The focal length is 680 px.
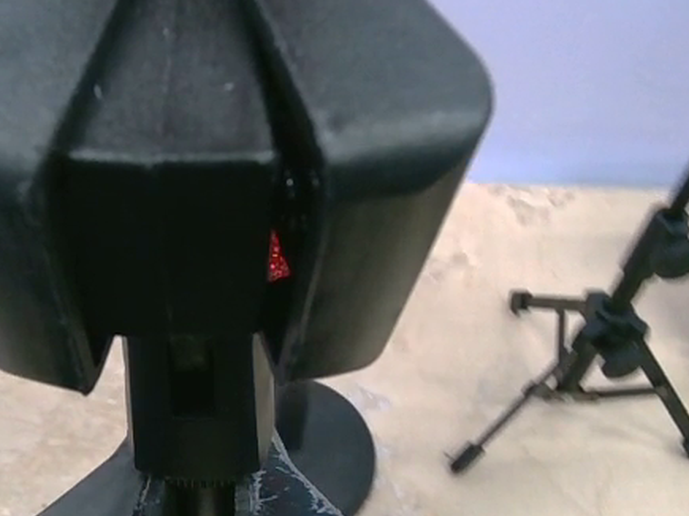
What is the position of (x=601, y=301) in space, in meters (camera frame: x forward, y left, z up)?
(0.412, -0.145, -0.026)

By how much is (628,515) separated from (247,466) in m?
0.398

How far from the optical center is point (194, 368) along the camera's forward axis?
0.080m

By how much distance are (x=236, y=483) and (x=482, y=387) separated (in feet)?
1.330

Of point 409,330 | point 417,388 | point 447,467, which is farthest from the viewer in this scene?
point 409,330

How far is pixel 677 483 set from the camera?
17.44 inches

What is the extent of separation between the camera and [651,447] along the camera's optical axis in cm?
46.1

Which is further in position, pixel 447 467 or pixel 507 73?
pixel 507 73

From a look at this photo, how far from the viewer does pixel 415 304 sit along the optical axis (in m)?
0.526

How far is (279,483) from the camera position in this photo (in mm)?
93

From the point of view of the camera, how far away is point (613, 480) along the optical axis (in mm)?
437

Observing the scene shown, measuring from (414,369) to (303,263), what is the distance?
434mm

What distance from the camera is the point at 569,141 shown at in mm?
680

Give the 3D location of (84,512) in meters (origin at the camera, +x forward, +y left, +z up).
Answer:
(0.081, 0.033, -0.032)

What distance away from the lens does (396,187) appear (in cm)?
5.2

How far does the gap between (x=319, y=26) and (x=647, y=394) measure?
49.4cm

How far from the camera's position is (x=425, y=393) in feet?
1.529

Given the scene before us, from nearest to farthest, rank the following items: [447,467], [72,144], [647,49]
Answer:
[72,144]
[447,467]
[647,49]

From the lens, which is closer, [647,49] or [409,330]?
[409,330]

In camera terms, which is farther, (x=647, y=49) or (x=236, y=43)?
(x=647, y=49)

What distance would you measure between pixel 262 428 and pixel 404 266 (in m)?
0.040

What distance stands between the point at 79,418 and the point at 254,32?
40.2cm

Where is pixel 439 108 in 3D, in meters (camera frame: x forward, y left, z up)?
(0.053, -0.007, 0.011)
